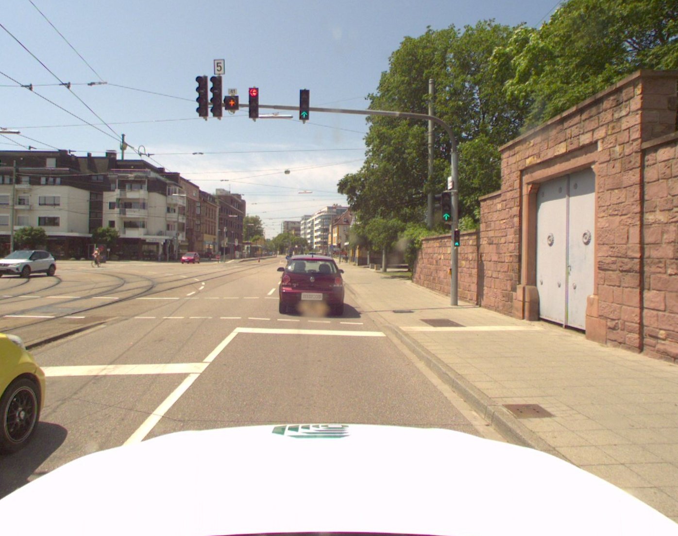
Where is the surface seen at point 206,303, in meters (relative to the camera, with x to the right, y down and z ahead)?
(-3.93, 1.03, 13.53)

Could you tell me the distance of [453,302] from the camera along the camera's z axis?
13.5 meters

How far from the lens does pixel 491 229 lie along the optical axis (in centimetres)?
1232

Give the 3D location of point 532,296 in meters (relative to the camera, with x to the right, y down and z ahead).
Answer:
(4.03, 0.57, 10.33)

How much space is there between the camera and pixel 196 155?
19.1 meters

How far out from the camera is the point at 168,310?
12.1 meters

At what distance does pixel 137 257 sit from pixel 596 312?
6885 centimetres

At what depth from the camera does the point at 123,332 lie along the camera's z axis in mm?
8778

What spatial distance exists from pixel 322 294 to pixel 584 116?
20.4 feet

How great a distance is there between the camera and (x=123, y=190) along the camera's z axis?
65.5m

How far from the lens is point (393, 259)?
58.1m

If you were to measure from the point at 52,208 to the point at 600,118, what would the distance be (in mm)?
68682

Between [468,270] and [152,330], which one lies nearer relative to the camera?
[152,330]

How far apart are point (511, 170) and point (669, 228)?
5.00 metres

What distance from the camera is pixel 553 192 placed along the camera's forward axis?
9.72m

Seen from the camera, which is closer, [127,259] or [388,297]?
[388,297]

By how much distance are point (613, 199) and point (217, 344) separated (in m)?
6.48

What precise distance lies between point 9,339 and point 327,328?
666 cm

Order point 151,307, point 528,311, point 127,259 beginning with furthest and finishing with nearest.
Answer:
point 127,259 → point 151,307 → point 528,311

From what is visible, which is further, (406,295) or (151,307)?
(406,295)

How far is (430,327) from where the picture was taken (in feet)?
30.4

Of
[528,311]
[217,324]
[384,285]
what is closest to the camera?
[217,324]

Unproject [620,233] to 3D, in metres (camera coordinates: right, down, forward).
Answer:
(4.06, -0.51, 7.18)
